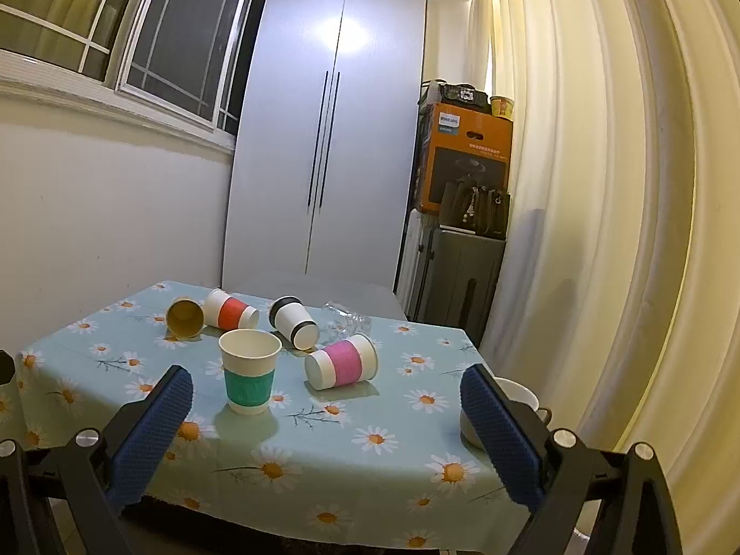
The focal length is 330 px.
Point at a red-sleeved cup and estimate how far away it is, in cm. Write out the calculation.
Pixel: (226, 312)
Edge pixels: (222, 329), (238, 299)
Size in pixels = √((238 − 222)² + (329 − 299)²) = 34 px
Physical size ≈ 6.3 cm
Depth = focal length × physical size / size in pixels = 330 × 6.3 / 34 = 61.1 cm
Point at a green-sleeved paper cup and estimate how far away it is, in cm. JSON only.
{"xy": [241, 376], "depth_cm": 35.8}
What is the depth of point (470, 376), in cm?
10.3
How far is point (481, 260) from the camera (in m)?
1.273
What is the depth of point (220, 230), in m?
1.883
